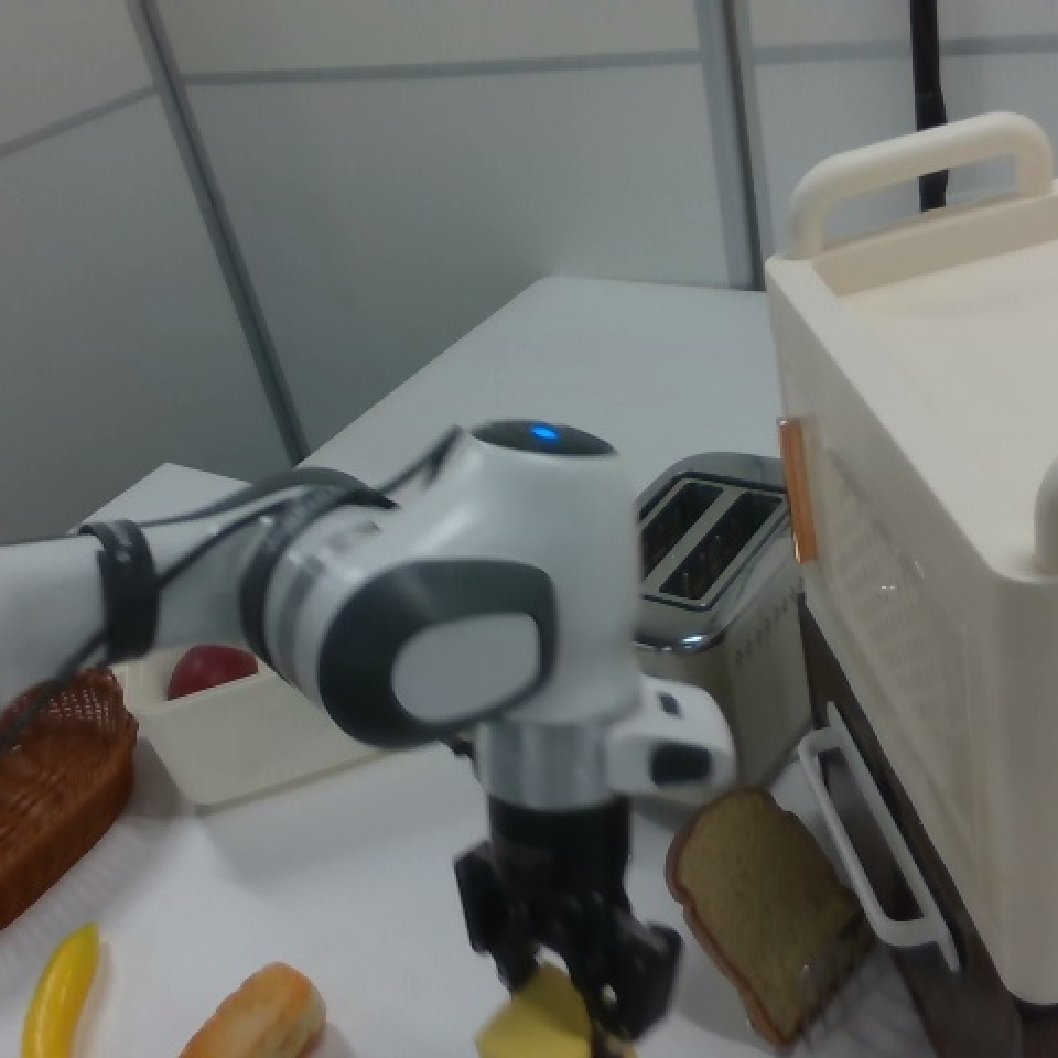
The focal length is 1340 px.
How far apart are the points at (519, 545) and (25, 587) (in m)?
0.21
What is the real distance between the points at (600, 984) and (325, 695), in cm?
24.6
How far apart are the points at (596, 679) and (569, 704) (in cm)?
1.7
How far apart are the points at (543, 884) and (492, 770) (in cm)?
6.6
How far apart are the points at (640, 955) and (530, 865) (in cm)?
7.0
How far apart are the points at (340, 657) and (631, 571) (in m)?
0.15
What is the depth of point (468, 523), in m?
0.58
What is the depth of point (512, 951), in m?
0.73
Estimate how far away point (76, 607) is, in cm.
59.6
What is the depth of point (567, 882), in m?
0.66
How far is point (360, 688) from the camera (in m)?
0.56
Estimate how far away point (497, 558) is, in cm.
58.3
